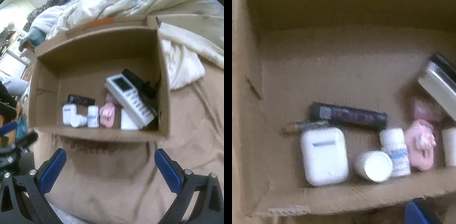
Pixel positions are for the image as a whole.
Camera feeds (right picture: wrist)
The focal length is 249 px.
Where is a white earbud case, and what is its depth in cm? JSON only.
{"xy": [324, 155], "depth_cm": 23.2}
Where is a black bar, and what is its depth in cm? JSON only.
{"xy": [349, 114], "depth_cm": 24.6}
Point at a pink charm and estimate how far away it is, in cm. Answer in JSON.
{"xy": [421, 141], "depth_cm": 23.8}
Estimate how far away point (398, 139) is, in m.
0.234
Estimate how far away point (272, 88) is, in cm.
25.7
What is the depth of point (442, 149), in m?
0.252
